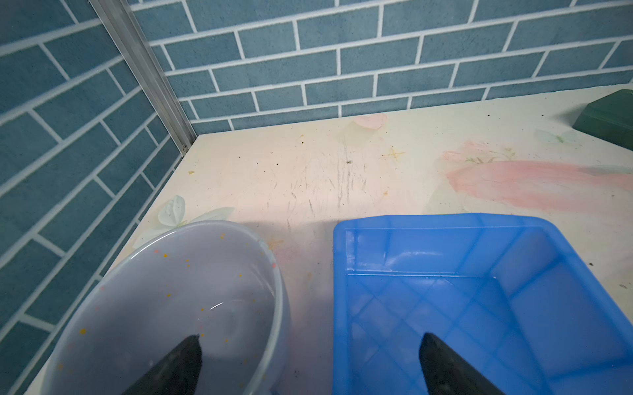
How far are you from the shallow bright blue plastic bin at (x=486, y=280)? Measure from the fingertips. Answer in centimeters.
16.2 centimeters
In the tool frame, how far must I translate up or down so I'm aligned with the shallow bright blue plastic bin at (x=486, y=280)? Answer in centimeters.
down 4.2 centimeters
